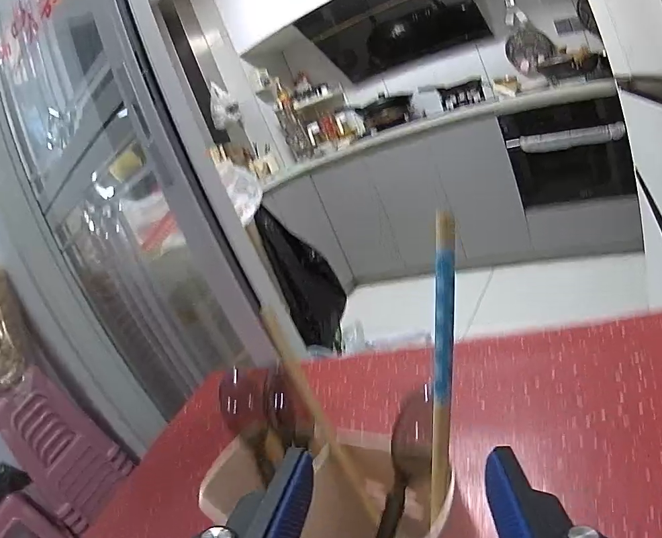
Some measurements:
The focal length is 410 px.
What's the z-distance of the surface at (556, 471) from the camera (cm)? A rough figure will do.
That's 26cm.
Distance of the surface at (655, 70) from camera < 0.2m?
no
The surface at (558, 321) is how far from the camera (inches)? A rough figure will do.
Depth: 52in.
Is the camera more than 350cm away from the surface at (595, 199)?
no
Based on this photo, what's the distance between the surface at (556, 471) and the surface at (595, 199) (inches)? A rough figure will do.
About 64in, straight-line.
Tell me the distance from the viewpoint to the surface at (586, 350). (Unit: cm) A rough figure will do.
The depth is 37cm.
